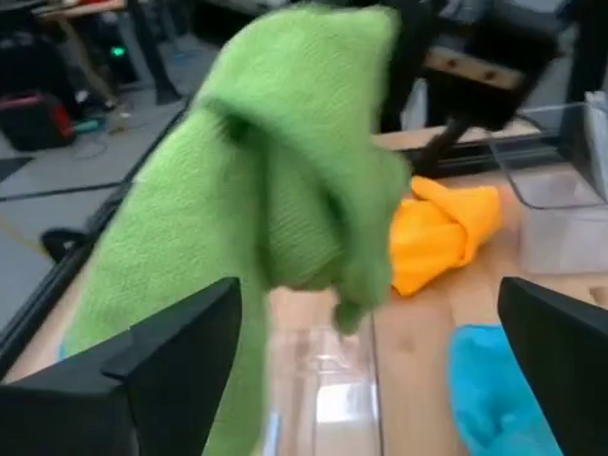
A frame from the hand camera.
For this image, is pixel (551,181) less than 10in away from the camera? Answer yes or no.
no

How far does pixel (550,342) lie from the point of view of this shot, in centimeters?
Estimated at 8.2cm.

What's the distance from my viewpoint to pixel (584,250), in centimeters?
39.5cm.

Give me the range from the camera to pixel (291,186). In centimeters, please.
Roughly 13.6cm.

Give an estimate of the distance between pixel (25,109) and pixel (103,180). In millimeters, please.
My estimate is 1136mm.

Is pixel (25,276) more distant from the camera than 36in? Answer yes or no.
yes

